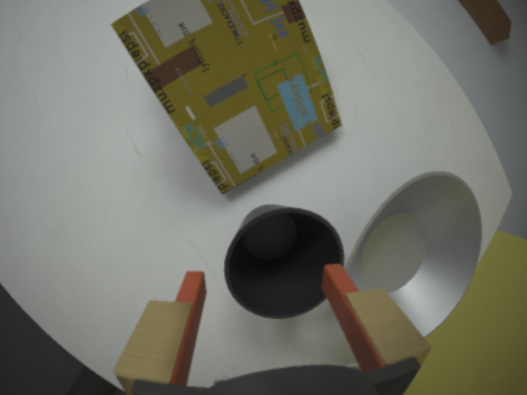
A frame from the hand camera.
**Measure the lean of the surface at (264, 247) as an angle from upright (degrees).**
about 90 deg

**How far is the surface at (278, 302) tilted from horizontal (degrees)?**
about 81 deg

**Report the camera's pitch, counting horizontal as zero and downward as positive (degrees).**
about 79 deg

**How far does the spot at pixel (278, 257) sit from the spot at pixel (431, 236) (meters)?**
about 0.202m

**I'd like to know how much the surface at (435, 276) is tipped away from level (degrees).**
about 50 deg

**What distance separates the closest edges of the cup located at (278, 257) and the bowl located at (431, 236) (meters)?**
about 0.020m

